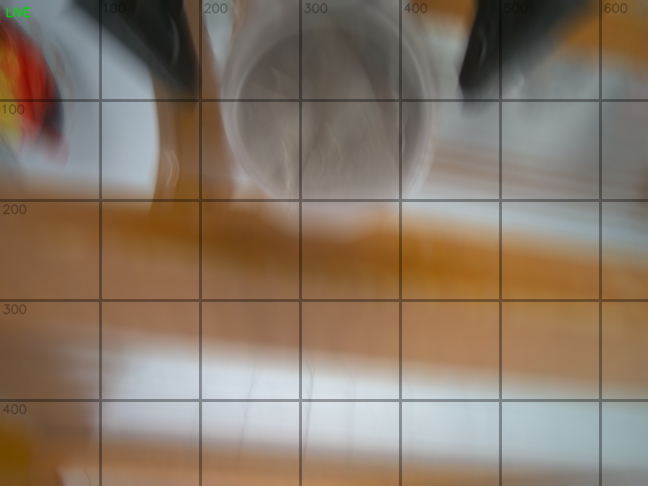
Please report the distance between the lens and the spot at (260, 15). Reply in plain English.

The picture puts the spot at (260, 15) at a depth of 0.083 meters.

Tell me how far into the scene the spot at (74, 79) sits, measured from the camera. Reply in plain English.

The distance between the lens and the spot at (74, 79) is 0.289 meters.

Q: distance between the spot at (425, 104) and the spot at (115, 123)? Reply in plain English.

A string stretched from the spot at (425, 104) to the spot at (115, 123) would measure 0.365 meters.

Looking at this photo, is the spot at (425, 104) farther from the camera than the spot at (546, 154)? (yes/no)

no

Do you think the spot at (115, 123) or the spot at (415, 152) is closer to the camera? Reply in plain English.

The spot at (115, 123) and the spot at (415, 152) differ in depth, and the closer of them is the spot at (415, 152).

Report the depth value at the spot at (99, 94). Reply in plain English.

The spot at (99, 94) is at a depth of 0.297 meters.

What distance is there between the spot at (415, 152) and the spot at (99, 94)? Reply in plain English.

The spot at (99, 94) lies at a distance from the spot at (415, 152) of about 0.360 meters.

